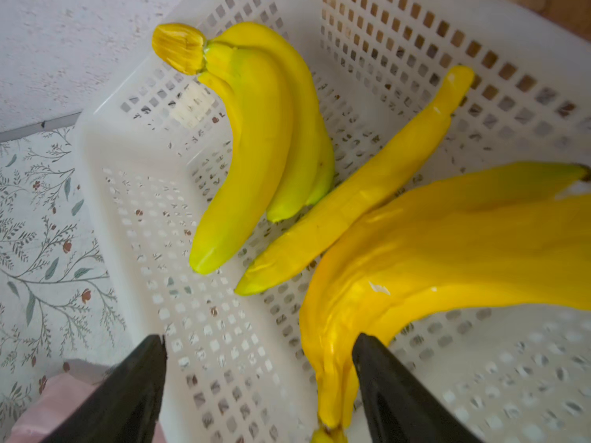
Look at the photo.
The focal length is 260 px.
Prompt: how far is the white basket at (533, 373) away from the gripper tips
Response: That's about 0.201 metres.

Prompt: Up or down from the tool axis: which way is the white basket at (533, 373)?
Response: It's down in the gripper's frame.

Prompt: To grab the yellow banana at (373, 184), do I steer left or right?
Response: Going by the photo, right.

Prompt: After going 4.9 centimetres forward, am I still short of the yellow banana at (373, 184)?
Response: yes

